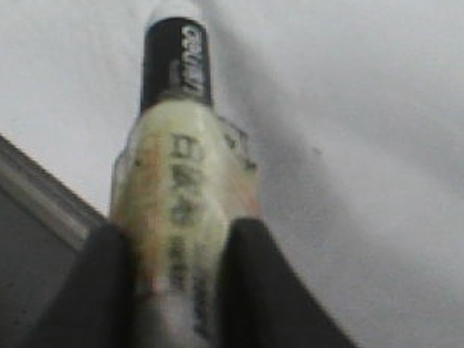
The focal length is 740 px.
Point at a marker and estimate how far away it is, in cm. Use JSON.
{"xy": [185, 177], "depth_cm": 12.1}
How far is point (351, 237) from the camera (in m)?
0.20
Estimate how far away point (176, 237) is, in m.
0.11
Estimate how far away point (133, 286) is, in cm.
9.7
